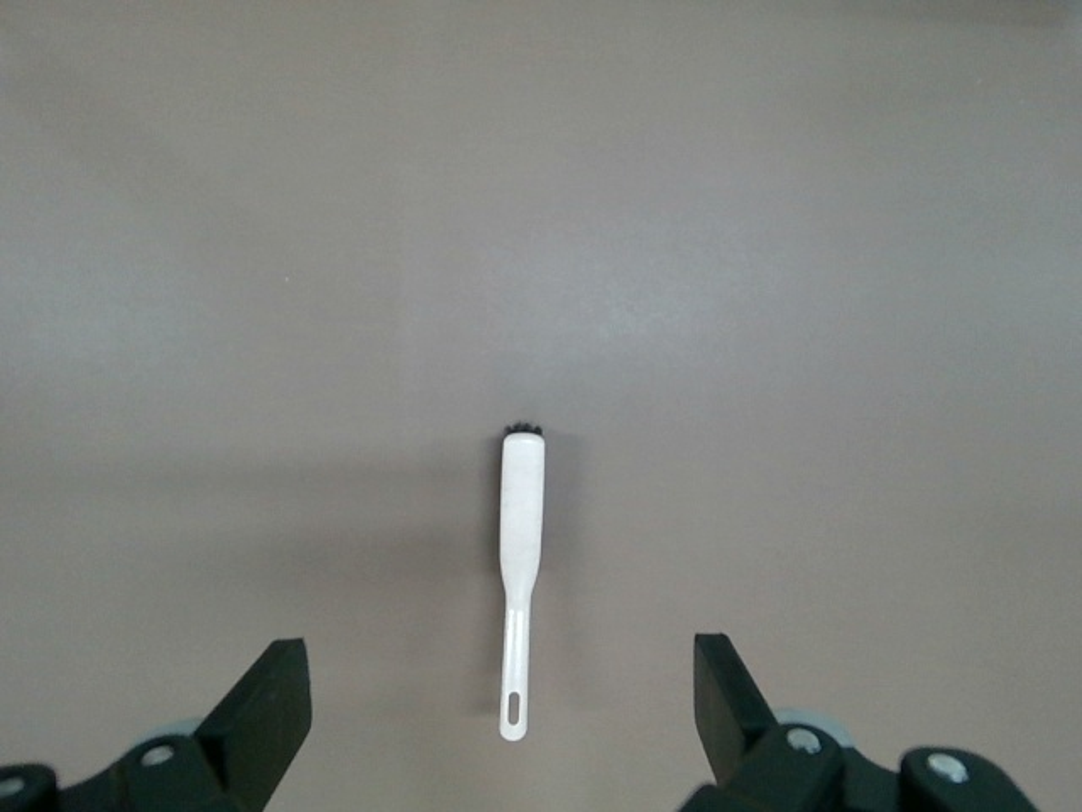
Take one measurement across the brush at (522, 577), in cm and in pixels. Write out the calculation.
Real span ≈ 27.5 cm
Edges: (522, 432), (522, 738)
Apparent span = 738 - 432 = 306 px
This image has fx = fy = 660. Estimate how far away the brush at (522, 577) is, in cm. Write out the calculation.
Depth = focal length * real span / apparent span = 660 * 27.5 / 306 = 59.3 cm
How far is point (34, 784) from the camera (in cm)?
10.3
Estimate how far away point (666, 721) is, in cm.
67.5
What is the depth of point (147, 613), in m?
0.648
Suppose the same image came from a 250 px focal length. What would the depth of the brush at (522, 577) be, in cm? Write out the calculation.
Depth = focal length * real span / apparent span = 250 * 27.5 / 306 = 22.5 cm
